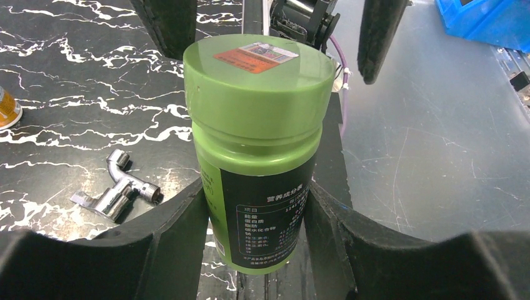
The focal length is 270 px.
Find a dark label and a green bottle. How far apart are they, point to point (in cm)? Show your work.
Dark label: at (265, 199), depth ≈ 9.8 cm
Green bottle: at (258, 77), depth ≈ 7.4 cm
Gap across the image ≈ 3.8 cm
Depth gap = 9.8 − 7.4 = 2.4 cm
Total distance = √(gap across the image² + depth gap²) = √(3.8² + 2.4²) = 4.5 cm
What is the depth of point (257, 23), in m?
0.524
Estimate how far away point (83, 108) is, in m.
0.383
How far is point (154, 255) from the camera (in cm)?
7.0
